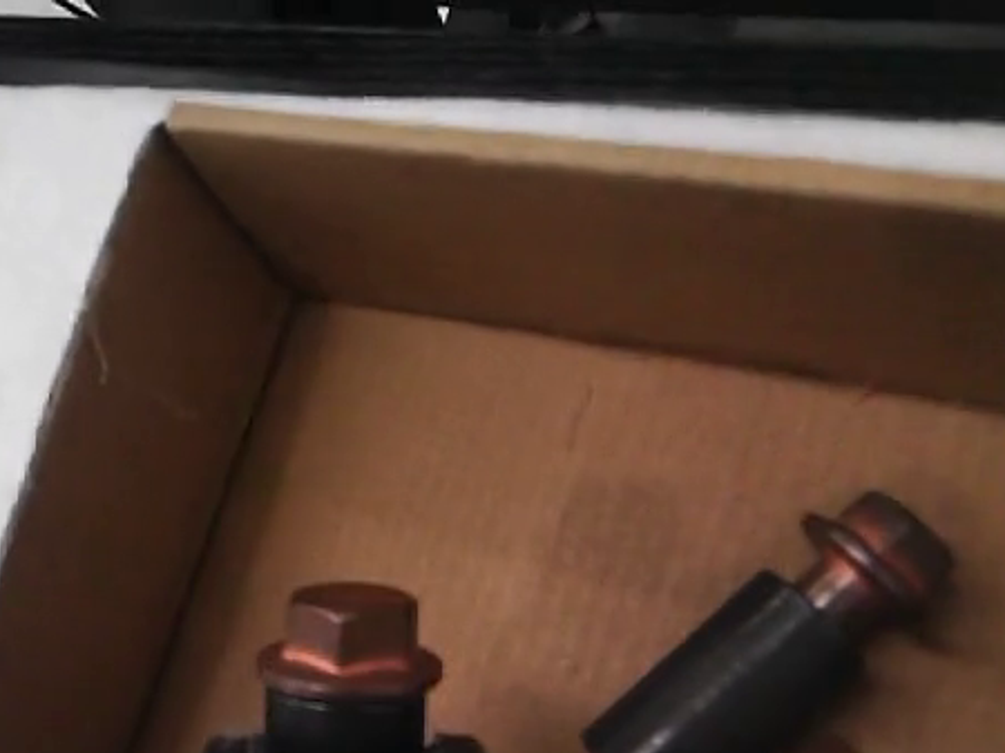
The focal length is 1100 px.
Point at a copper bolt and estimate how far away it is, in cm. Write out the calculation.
Location: (881, 568)
Edges: (817, 608), (911, 515)
Apparent size = √((911 - 817)² + (608 - 515)²) = 132 px
True size ≈ 1.6 cm
Depth = focal length × true size / apparent size = 1100 × 1.6 / 132 = 13.3 cm
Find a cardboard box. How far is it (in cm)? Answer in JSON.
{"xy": [539, 385], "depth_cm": 18.1}
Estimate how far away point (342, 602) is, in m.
0.11
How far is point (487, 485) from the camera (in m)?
0.18
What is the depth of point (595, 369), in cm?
17.9
